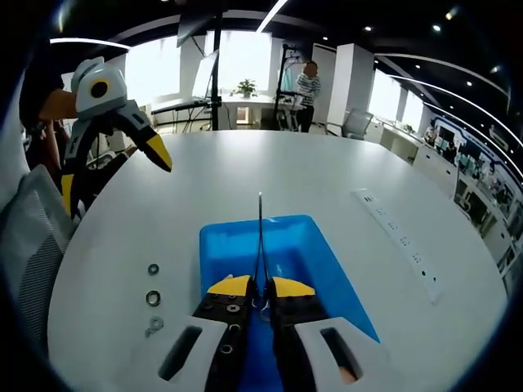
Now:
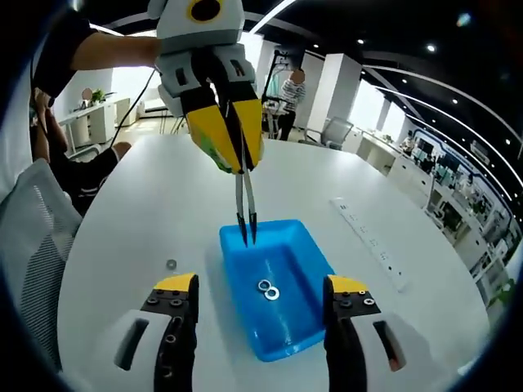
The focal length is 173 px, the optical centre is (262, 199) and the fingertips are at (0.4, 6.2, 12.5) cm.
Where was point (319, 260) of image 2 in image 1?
[330, 263]
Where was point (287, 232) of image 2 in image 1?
[294, 230]
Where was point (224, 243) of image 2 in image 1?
[203, 244]
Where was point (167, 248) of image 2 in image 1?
[154, 251]
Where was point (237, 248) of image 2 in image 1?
[220, 249]
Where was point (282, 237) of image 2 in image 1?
[288, 235]
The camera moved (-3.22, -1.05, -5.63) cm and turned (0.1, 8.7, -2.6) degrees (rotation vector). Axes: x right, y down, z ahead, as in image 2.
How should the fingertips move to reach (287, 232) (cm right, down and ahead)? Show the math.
Match in image 1: (294, 230)
Lens distortion: small
With the camera's turn undone = (294, 230) rotated by (-0.1, -8.7, 2.6) degrees = (266, 231)
Parallax in x = 266 − 287 = -21 px
Pixels from centre = 266 − 262 = 4 px
Depth = (focal length × move right − pixels from centre × move ahead) / parallax = (173 × (-3.22) − 4 × (-5.63)) / (-21) = (-557.06 − (-22.52)) / (-21) = -534.54 / (-21) = 25.5 cm
Right of the camera = (x − centre x) × depth / focal length = (287 − 262) × 25.5 / 173 = 3.7 cm
Down from the camera = (y − centre y) × depth / focal length = (232 − 199) × 25.5 / 173 = 4.9 cm
From the fingertips = (right, down, depth) − fingertips = (3.7, 4.9, 25.5) − (0.4, 6.2, 12.5) = (3.3, -1.3, 13.0) cm
Would closing now pinch that exact spot? no
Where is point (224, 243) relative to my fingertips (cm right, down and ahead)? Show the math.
Match in image 1: (203, 244)
Lens distortion: small
With the camera's turn undone = (203, 244) rotated by (-0.1, -8.7, 2.6) degrees = (170, 244)
Parallax in x = 170 − 224 = -54 px
Pixels from centre = 170 − 262 = -92 px
Depth = (focal length × move right − pixels from centre × move ahead) / parallax = (173 × (-3.22) − (-92) × (-5.63)) / (-54) = (-557.06 − 517.96) / (-54) = -1075.02 / (-54) = 19.9 cm
Right of the camera ≈ -4.6 cm
Down from the camera ≈ 5.3 cm
From the fingertips = (right, down, depth) − fingertips = (-4.6, 5.3, 19.9) − (0.4, 6.2, 12.5) = (-5.0, -0.9, 7.4) cm
Would closing now pinch that exact spot? no
